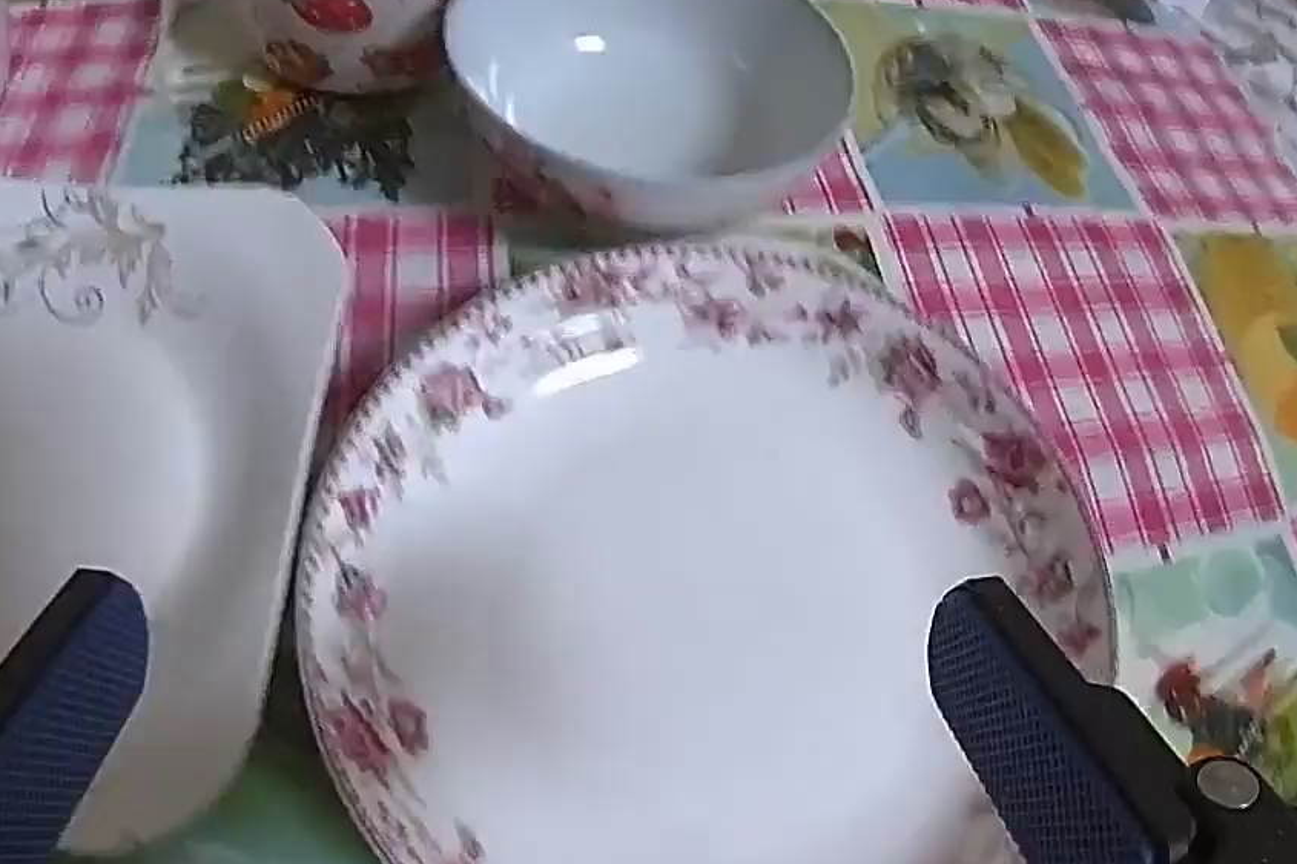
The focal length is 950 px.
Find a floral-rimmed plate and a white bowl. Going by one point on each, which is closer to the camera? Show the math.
Floral-rimmed plate: pixel (628, 553), depth ≈ 22.8 cm
White bowl: pixel (653, 82), depth ≈ 30.0 cm
Compare the depths: 22.8 < 30.0
Closer: floral-rimmed plate
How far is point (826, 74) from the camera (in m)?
0.269
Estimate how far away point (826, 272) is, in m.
0.245
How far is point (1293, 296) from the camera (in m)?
0.298
